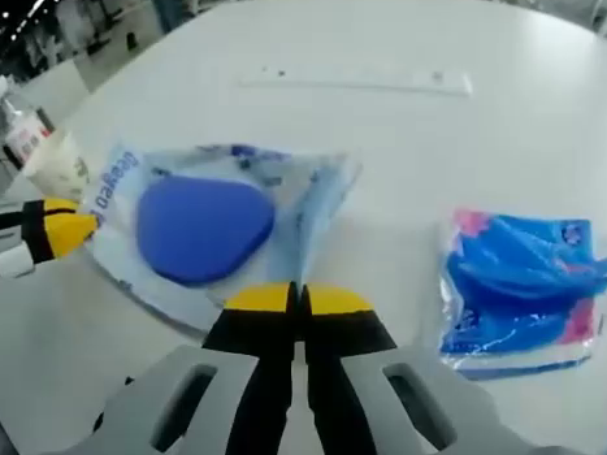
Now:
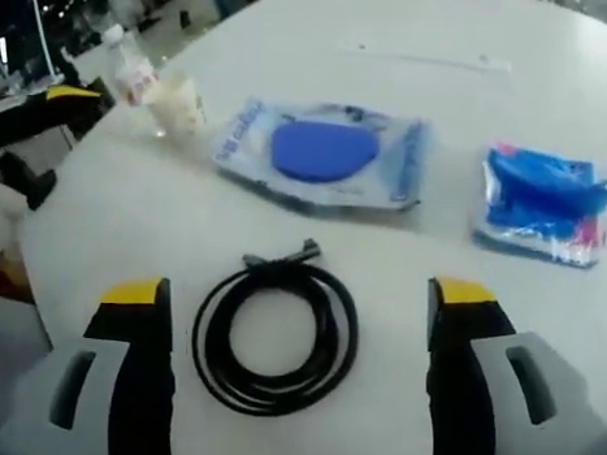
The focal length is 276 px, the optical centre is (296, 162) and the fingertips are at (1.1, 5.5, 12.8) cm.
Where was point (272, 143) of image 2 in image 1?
[138, 218]
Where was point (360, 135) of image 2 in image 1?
[248, 196]
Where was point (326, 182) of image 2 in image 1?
[205, 285]
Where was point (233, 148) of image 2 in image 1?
[98, 223]
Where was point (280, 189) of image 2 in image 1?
[146, 297]
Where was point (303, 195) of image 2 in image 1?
[173, 311]
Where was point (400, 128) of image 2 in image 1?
[301, 177]
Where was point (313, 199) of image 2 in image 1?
[186, 318]
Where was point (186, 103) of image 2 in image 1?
[65, 170]
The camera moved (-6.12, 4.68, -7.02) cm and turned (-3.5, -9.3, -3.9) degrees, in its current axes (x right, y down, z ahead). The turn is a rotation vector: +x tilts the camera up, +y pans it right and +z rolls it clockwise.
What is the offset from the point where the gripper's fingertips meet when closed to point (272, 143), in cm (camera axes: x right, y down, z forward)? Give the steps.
Same point in image 1: (138, 218)
Lens distortion: too large to triangulate
Depth: about 28.0 cm
Right of the camera = (x - centre x) * depth / focal length = (272 - 296) * 28.0 / 276 = -2.4 cm
Down from the camera = (y - centre y) * depth / focal length = (143 - 162) * 28.0 / 276 = -1.9 cm
From the fingertips = (right, down, depth) - fingertips = (-2.4, -1.9, 28.0) - (1.1, 5.5, 12.8) = (-3.5, -7.4, 15.2) cm
Would the fingertips close on that exact spot? no
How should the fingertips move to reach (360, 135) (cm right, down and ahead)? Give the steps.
Same point in image 1: (248, 196)
Lens distortion: small
Corrected for the turn = (248, 196) rotated by (3.5, 9.3, 3.9) degrees = (292, 177)
Parallax in x = 292 - 360 = -68 px
Pixels from centre = 292 - 296 = -4 px
Depth = (focal length * move right - pixels from centre * move ahead) / parallax = (276 * (-6.12) - (-4) * (-7.02)) / (-68) = (-1689.12 - 28.08) / (-68) = -1717.2 / (-68) = 25.3 cm
Right of the camera = (x - centre x) * depth / focal length = (360 - 296) * 25.3 / 276 = 5.9 cm
Down from the camera = (y - centre y) * depth / focal length = (135 - 162) * 25.3 / 276 = -2.5 cm
From the fingertips = (right, down, depth) - fingertips = (5.9, -2.5, 25.3) - (1.1, 5.5, 12.8) = (4.8, -8.0, 12.5) cm
Would the fingertips close on that exact spot? no
